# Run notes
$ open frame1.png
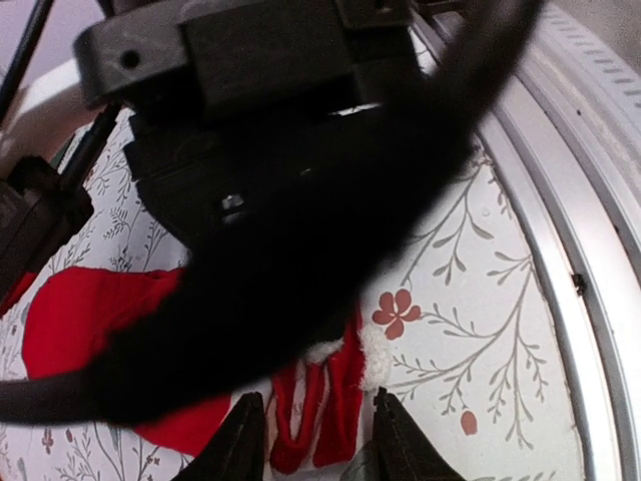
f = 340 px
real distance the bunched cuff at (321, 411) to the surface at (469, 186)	11.0 cm
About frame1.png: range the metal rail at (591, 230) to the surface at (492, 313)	5.7 cm
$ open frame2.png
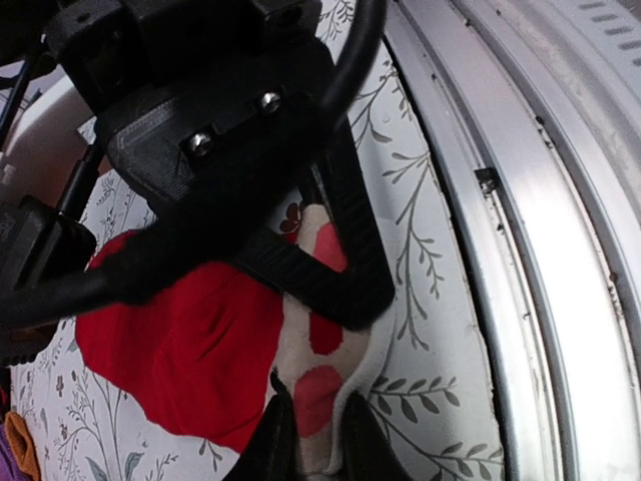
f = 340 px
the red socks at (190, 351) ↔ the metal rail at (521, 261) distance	12.6 cm
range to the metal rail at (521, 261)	9.4 cm
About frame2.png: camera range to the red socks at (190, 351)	12.7 cm
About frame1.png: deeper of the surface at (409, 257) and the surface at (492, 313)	The surface at (409, 257)
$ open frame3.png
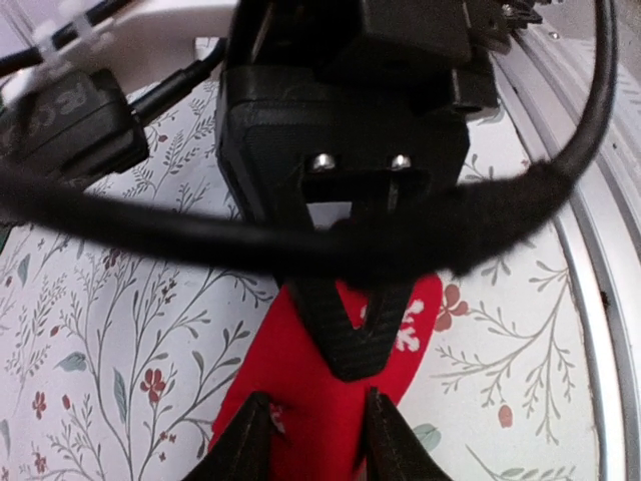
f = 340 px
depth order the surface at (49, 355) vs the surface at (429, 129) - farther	The surface at (49, 355)
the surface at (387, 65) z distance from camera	6.5 cm
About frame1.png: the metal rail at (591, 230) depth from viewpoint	10.8 cm
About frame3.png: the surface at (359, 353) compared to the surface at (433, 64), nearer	The surface at (433, 64)
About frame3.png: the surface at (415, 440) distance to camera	6.6 cm
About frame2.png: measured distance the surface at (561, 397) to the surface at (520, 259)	4.5 cm
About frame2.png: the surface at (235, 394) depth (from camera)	11.2 cm
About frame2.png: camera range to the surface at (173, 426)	12.0 cm
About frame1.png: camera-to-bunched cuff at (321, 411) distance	10.6 cm
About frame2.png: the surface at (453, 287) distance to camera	10.0 cm
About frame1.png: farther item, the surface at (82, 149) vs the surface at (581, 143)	The surface at (581, 143)
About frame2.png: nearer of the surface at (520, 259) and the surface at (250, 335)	The surface at (520, 259)
